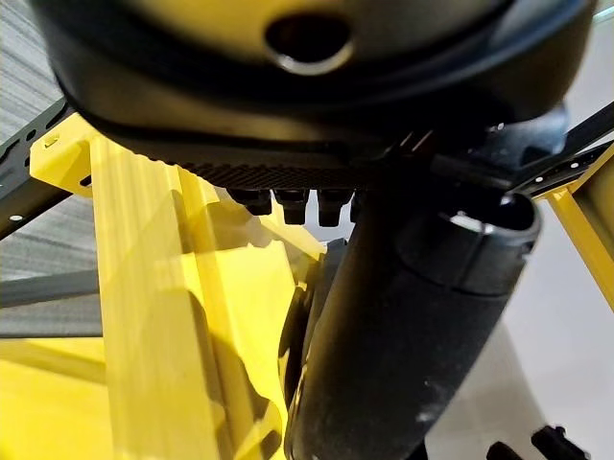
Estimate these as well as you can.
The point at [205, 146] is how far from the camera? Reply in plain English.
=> The distance from the camera to the point at [205, 146] is 56 mm.
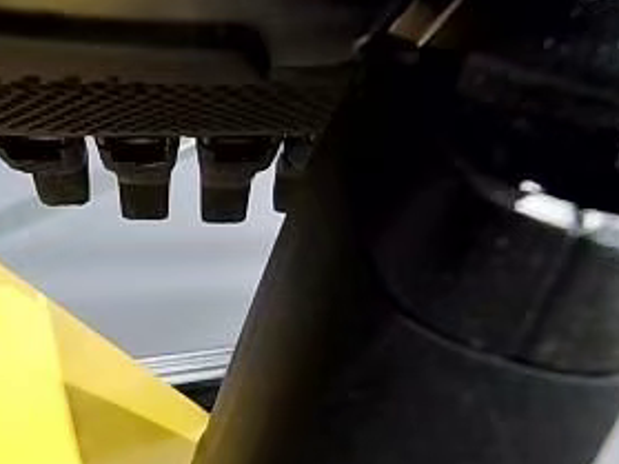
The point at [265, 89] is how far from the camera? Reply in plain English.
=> The distance from the camera to the point at [265, 89] is 70 mm.
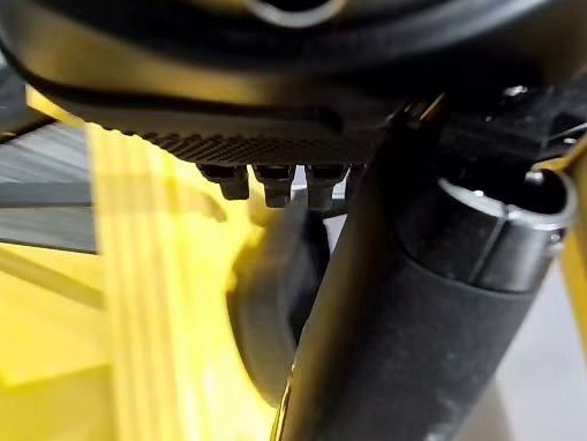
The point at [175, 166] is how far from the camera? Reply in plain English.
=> The distance from the camera to the point at [175, 166] is 216 mm.
